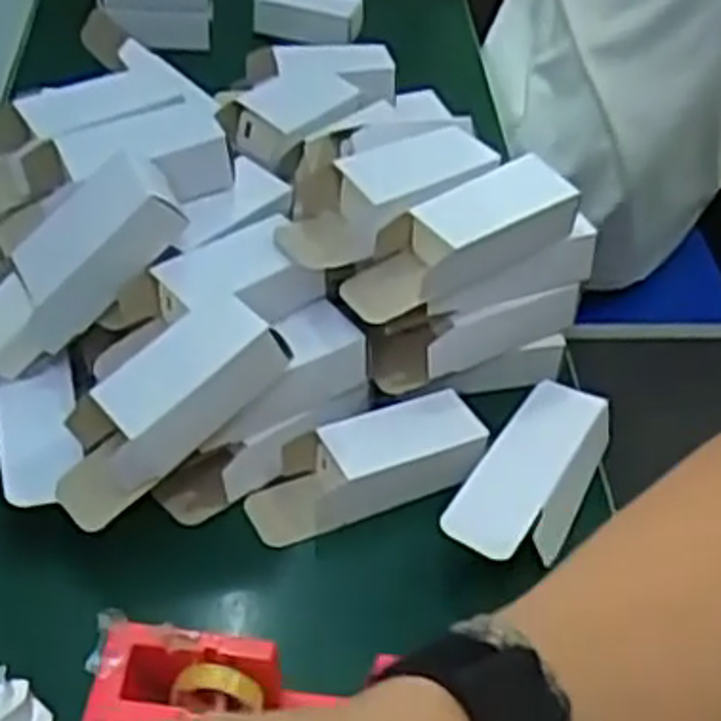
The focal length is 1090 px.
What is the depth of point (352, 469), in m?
0.59
